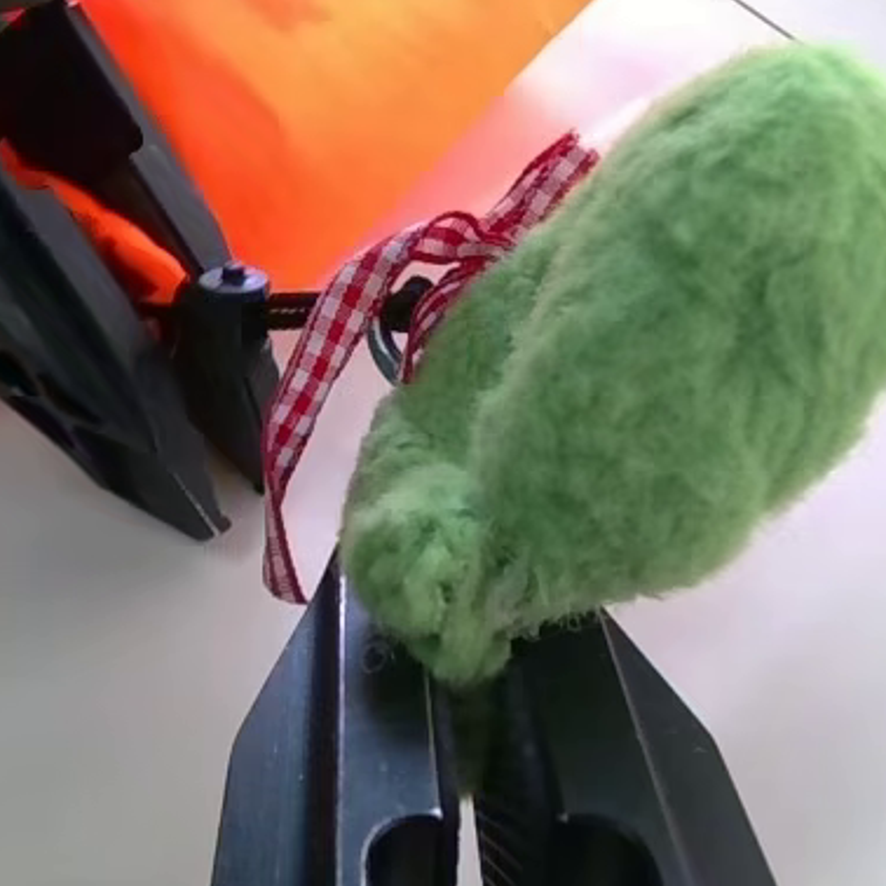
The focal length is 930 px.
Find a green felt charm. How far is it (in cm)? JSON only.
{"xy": [685, 345], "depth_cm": 5.8}
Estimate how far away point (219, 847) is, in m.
0.06
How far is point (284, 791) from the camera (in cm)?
6.1
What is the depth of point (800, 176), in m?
0.06
